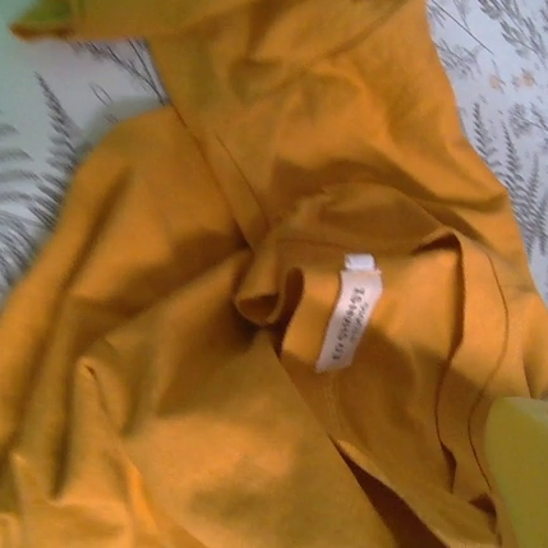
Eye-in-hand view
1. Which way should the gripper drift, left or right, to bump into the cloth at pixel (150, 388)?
left
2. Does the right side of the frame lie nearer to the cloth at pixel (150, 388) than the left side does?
no
